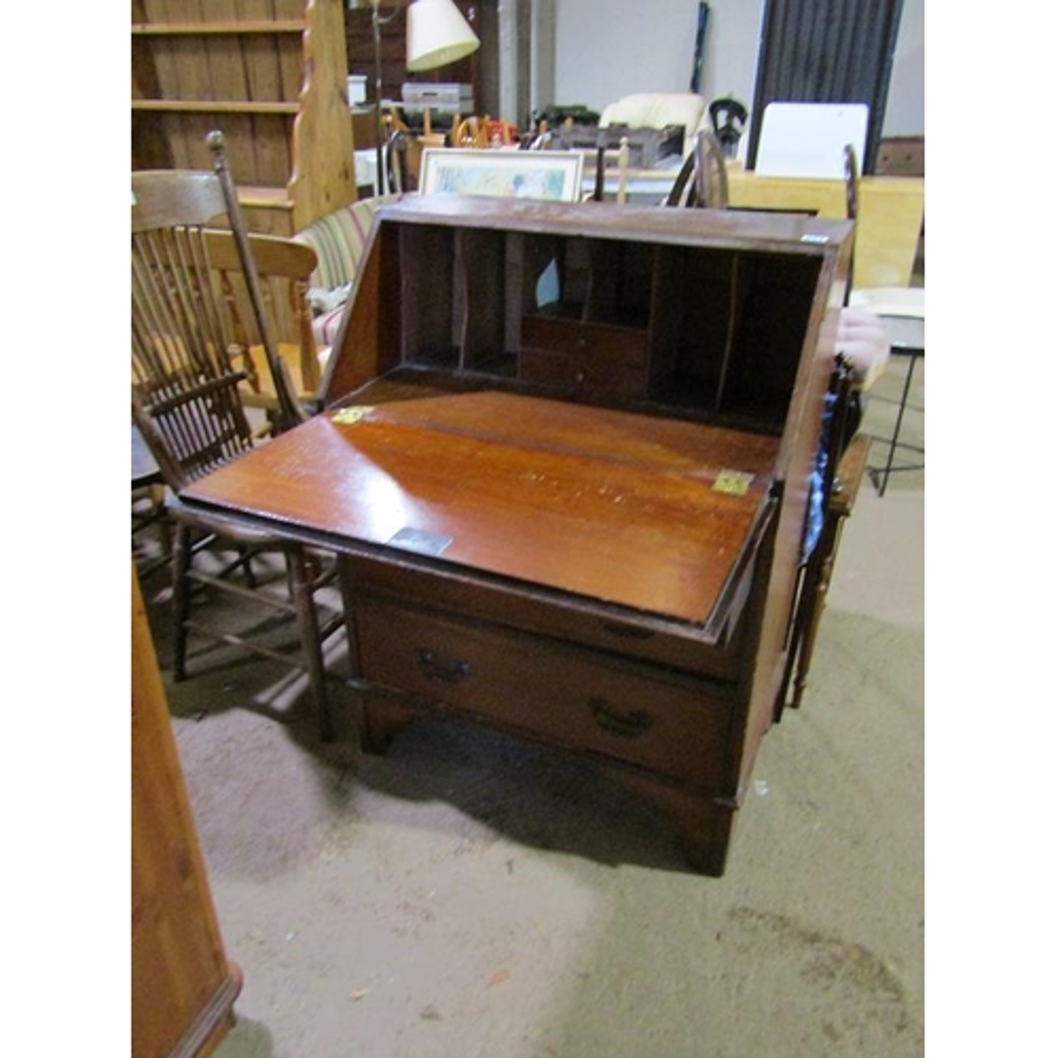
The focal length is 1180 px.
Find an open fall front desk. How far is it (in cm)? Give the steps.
Position in the image: (572, 477)
Opposite edges: (553, 210), (705, 870)
Size in the image = √((705 - 553)² + (870 - 210)²) = 677 px
Real size ≈ 101.9 cm
Depth = focal length · real size / size in the image = 1180 · 101.9 / 677 = 177.6 cm
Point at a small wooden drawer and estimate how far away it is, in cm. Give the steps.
Position in the image: (551, 690)
Opposite edges: (360, 631), (724, 745)
Size in the image = √((724 - 360)² + (745 - 631)²) = 381 px
Real size ≈ 58.8 cm
Depth = focal length · real size / size in the image = 1180 · 58.8 / 381 = 182.1 cm
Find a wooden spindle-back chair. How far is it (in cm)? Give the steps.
Position in the image: (212, 413)
Opposite edges: (161, 172), (322, 735)
Size in the image = √((322 - 161)² + (735 - 172)²) = 586 px
Real size ≈ 103.1 cm
Depth = focal length · real size / size in the image = 1180 · 103.1 / 586 = 207.6 cm
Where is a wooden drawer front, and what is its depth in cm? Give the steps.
Position in the image: (551, 616)
Opposite edges: (343, 570), (737, 659)
Size in the image = √((737 - 343)² + (659 - 570)²) = 404 px
Real size ≈ 60.2 cm
Depth = focal length · real size / size in the image = 1180 · 60.2 / 404 = 175.8 cm
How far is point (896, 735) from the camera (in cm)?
212.5
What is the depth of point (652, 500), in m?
1.56
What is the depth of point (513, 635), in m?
1.80
